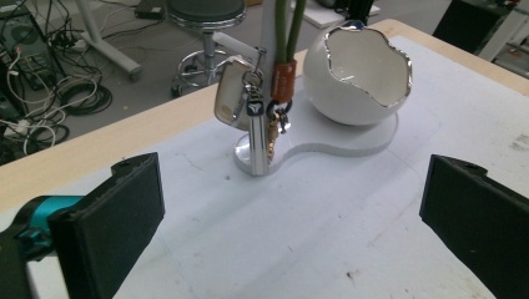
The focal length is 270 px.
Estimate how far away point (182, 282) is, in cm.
23.1
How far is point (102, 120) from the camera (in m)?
1.213
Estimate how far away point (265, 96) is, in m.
0.235
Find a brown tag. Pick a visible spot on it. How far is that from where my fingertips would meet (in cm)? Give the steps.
Where the fingertips would meet: pixel (287, 167), depth ≈ 11.4 cm
Brown tag: pixel (283, 81), depth ≈ 22.2 cm
Ahead = object depth - fingertip depth = 22.2 - 11.4 = 10.8 cm
Right of the fingertips ≈ 0.6 cm
Down from the fingertips ≈ -6.3 cm
Distance = √(ahead² + right² + down²) = √(10.8² + 0.6² + (-6.3)²) = 12.5 cm
